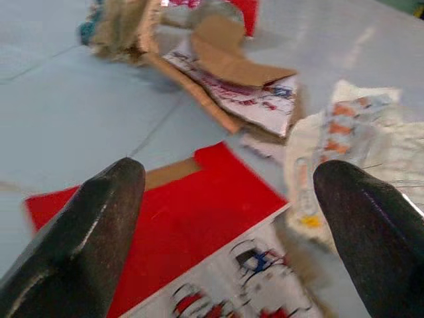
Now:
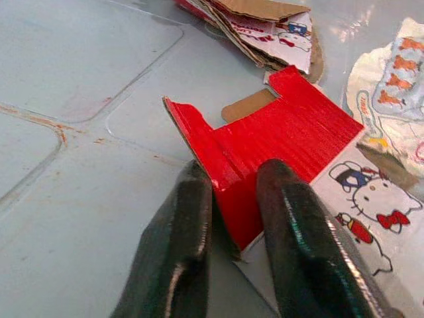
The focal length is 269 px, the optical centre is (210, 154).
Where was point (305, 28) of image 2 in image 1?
[291, 90]
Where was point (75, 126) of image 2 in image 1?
hidden
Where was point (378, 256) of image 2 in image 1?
out of view
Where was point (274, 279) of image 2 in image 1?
on the gripper
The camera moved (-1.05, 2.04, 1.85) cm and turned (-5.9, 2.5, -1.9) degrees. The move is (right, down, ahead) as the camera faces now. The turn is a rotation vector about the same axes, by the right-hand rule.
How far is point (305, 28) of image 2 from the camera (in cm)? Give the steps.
Match in image 1: (291, 90)
Lens distortion: small
Without the rotation = (291, 90) rotated by (5.9, -2.5, 1.9) degrees = (283, 64)
Disparity in y = 64 - 28 = 36 px
Pixels from centre = 64 - 154 = -90 px
Depth = (focal length × move down - pixels from centre × move ahead) / disparity = (269 × 2.04 - (-90) × 1.85) / 36 = (548.76 - (-166.5)) / 36 = 715.26 / 36 = 19.9 cm
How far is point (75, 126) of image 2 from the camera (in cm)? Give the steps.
Match in image 1: hidden, so can't triangulate
Depth by eye ≈ 10.9 cm
